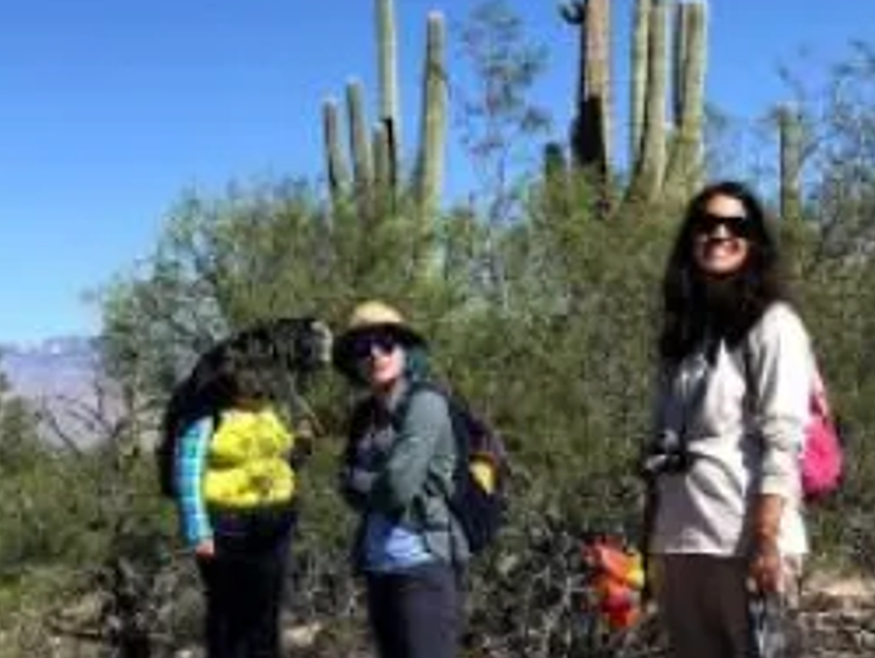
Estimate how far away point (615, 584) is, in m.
5.078
